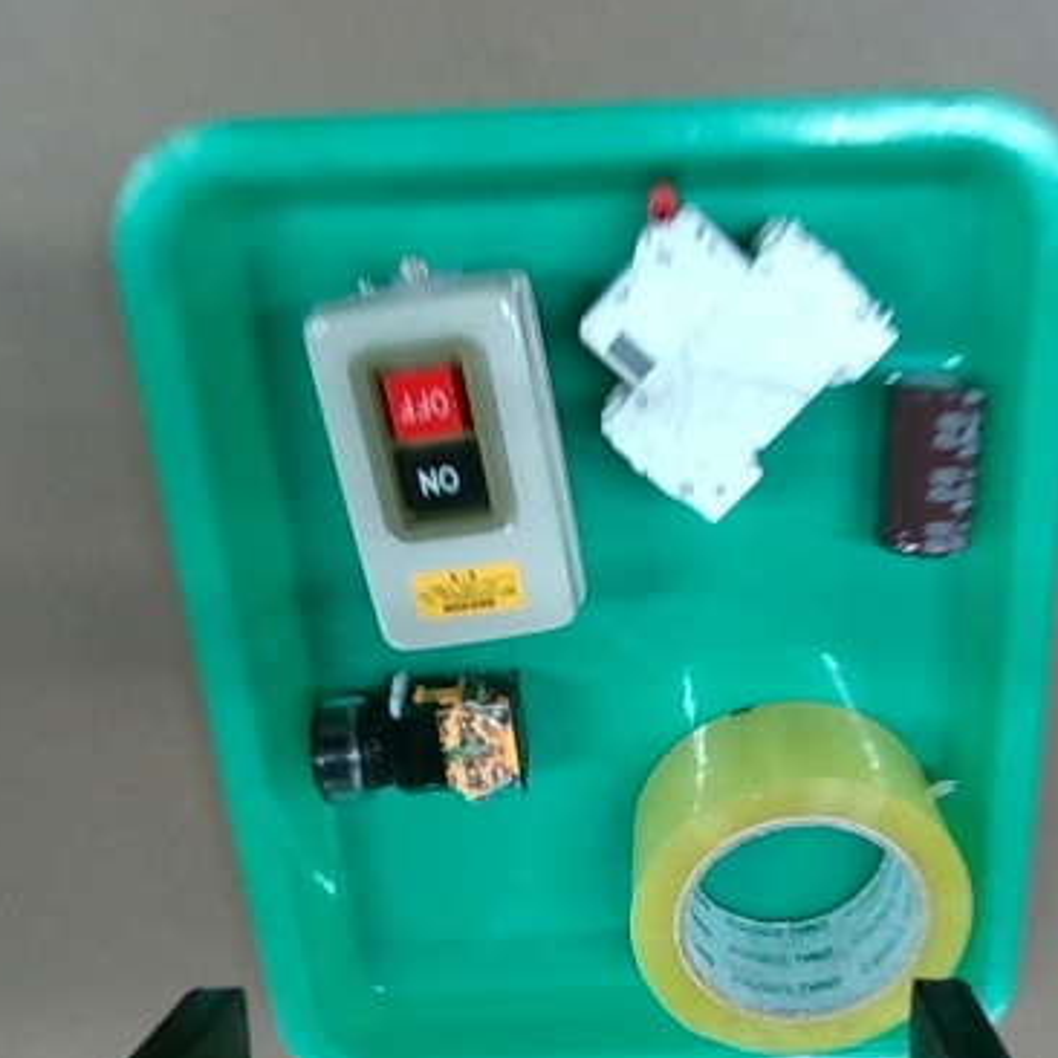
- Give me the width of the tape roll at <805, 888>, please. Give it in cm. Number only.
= 10.7
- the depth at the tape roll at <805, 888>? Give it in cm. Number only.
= 41.5
